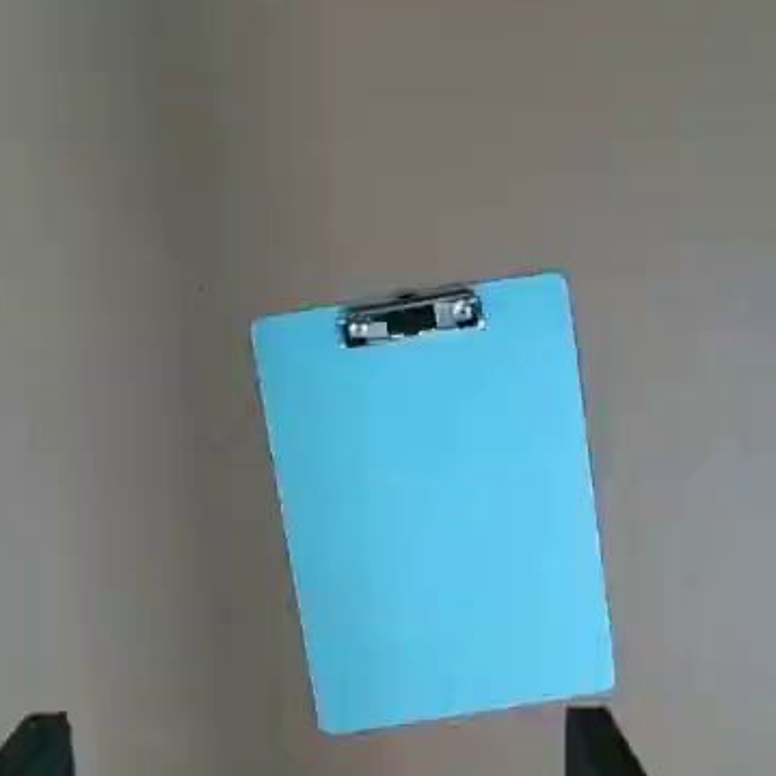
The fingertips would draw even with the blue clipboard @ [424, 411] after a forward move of 43.9 cm.
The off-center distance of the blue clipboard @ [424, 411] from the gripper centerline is 4.4 cm right.
